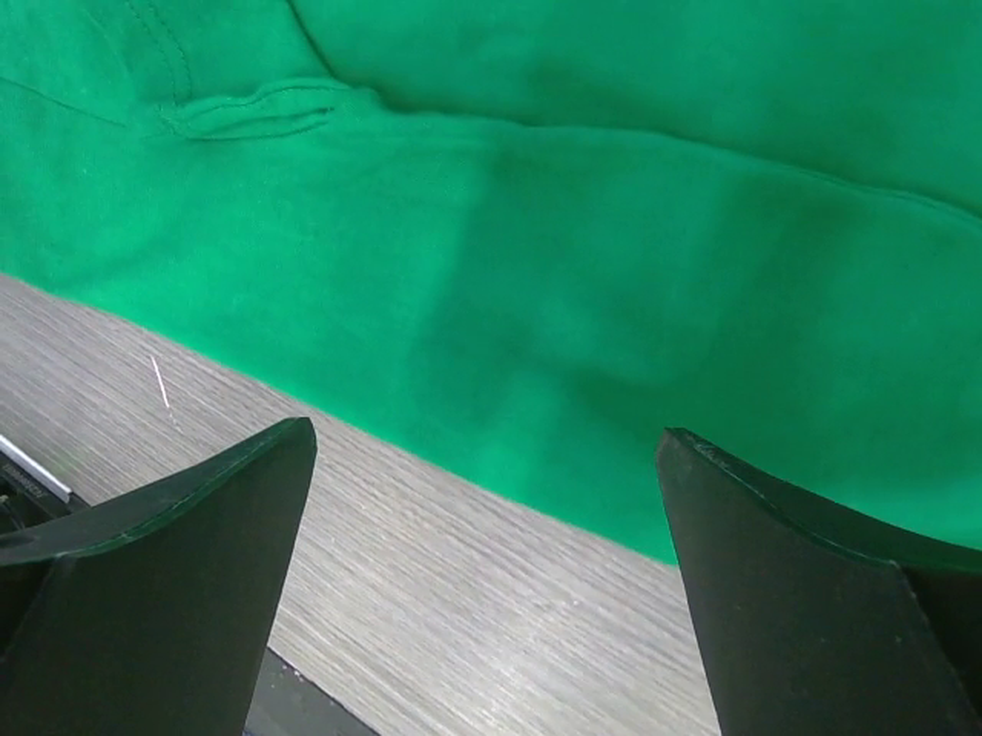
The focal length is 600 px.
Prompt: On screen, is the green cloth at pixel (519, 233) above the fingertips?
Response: Yes.

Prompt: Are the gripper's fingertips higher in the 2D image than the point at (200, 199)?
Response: No.

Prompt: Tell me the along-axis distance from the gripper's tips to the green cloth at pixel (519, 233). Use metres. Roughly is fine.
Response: Something like 0.06 metres.

